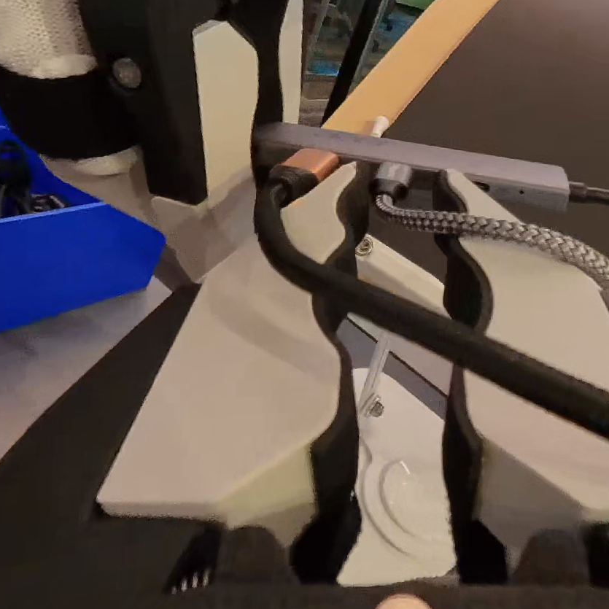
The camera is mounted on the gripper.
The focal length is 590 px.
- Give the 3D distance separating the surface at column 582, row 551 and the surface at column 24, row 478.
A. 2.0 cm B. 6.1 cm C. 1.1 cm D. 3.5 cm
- B
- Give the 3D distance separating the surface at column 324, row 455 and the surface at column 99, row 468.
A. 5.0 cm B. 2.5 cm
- B
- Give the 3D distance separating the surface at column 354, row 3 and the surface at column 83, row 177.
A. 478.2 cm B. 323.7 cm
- A
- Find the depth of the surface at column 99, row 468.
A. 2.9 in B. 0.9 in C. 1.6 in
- A
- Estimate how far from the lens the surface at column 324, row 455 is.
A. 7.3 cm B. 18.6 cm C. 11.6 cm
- A
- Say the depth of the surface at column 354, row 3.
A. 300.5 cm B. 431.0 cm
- B
